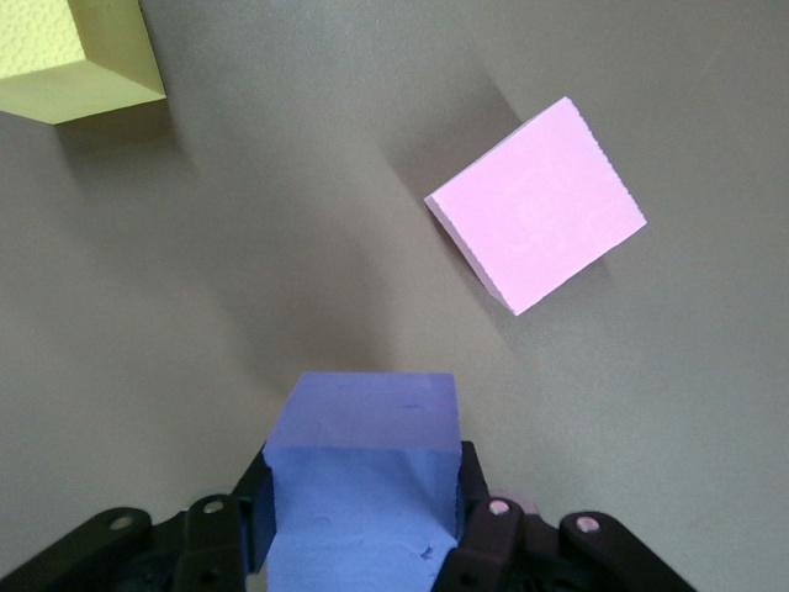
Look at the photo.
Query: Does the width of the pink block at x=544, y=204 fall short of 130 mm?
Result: Yes.
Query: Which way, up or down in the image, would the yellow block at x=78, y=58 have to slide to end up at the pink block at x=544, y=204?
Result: Down.
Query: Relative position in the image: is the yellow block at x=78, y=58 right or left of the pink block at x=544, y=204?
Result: Left.
